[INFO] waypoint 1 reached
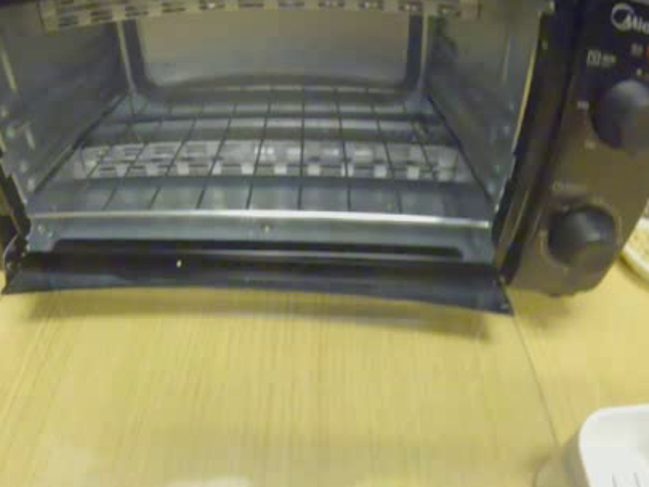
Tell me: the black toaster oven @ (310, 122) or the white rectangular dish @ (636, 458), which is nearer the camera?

the white rectangular dish

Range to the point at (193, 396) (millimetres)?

216 mm

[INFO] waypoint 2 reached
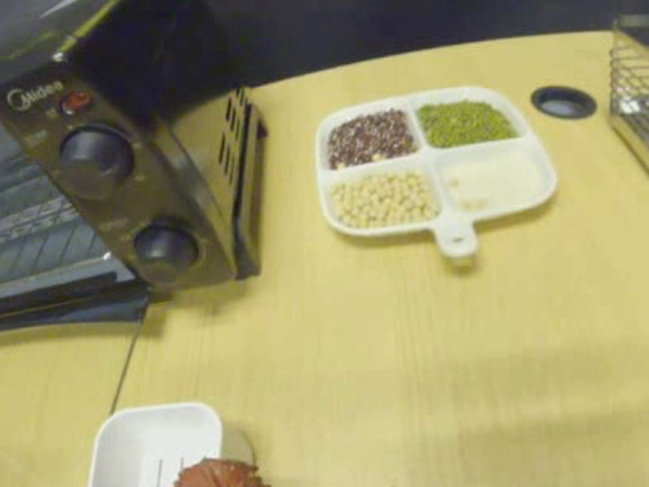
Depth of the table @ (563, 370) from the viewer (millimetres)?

243 mm

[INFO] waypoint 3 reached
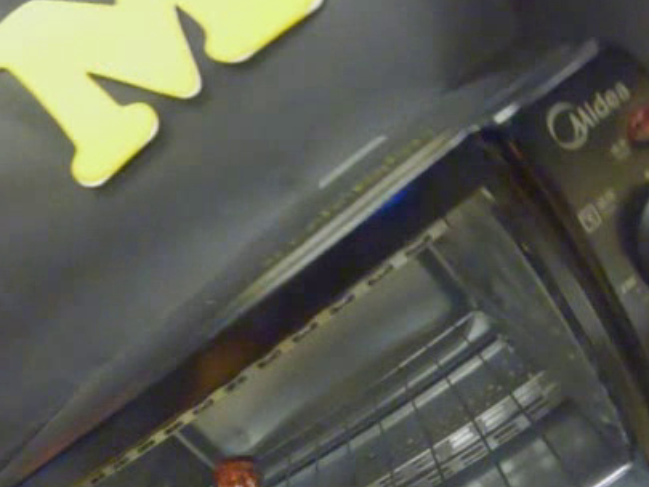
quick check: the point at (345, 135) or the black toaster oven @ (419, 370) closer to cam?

the black toaster oven @ (419, 370)

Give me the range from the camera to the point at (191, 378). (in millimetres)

125 mm

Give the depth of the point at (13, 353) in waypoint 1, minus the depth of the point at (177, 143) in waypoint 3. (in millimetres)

-297 mm

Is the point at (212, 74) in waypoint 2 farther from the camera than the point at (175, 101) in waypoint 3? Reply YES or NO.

NO

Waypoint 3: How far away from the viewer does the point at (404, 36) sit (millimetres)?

527 mm

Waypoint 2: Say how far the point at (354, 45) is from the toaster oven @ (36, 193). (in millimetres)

421 mm

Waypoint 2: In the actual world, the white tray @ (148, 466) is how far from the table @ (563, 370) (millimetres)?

222 mm

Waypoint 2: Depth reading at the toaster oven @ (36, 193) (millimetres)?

442 mm

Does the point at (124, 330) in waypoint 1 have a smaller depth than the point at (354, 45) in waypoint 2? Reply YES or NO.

YES

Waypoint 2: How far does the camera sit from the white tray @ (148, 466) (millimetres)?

224 mm

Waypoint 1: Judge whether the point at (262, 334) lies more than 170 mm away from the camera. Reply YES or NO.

YES

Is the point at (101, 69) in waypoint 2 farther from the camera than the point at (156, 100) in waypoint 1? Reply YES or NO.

NO

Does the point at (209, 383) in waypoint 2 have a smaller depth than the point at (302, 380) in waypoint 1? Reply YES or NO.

NO

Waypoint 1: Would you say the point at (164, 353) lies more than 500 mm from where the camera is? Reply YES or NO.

NO

